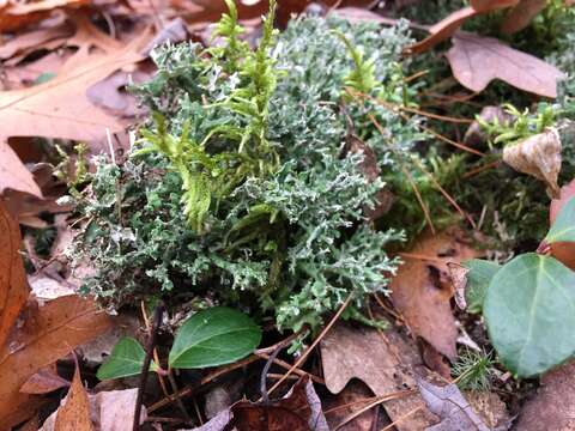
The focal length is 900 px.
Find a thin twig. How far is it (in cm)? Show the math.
Position in the image: (313, 345)
Endpoints: (270, 394), (352, 293)
Span in the image = sqrt((352 - 270)**2 + (394 - 293)**2) = 130 px
True span ~ 2.8 cm
Depth = focal length * true span / span in the image = 900 * 2.8 / 130 = 19.4 cm
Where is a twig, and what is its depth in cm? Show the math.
Position in the image: (223, 372)
Endpoints: (147, 410), (302, 329)
Span in the image = sqrt((302 - 147)**2 + (410 - 329)**2) = 175 px
True span ~ 3.7 cm
Depth = focal length * true span / span in the image = 900 * 3.7 / 175 = 19.0 cm
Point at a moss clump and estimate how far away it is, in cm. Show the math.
Position in the image: (255, 175)
Endpoints: (104, 302), (409, 41)
Span in the image = sqrt((409 - 104)**2 + (302 - 41)**2) = 401 px
True span ~ 8.8 cm
Depth = focal length * true span / span in the image = 900 * 8.8 / 401 = 19.8 cm
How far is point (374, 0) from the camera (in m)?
0.276
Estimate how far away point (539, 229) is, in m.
0.223
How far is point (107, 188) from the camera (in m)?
0.194
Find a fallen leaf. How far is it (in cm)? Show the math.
Position in the image: (430, 287)
Endpoints: (427, 340), (435, 236)
Span in the image = sqrt((435 - 427)**2 + (340 - 236)**2) = 104 px
True span ~ 2.5 cm
Depth = focal length * true span / span in the image = 900 * 2.5 / 104 = 21.6 cm
